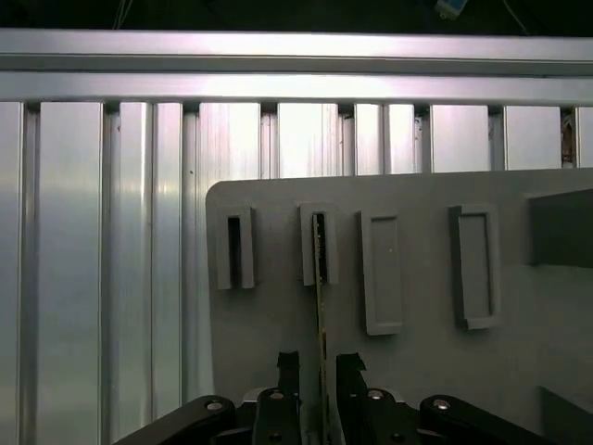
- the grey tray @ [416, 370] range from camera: 18 cm
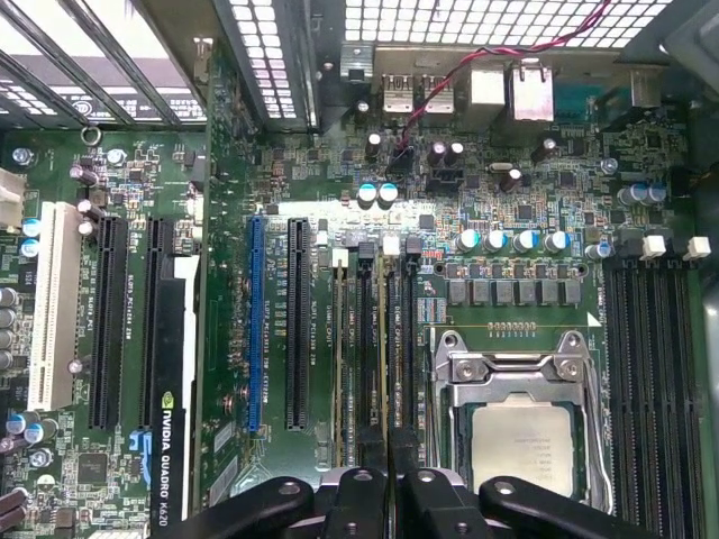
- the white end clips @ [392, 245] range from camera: 18 cm
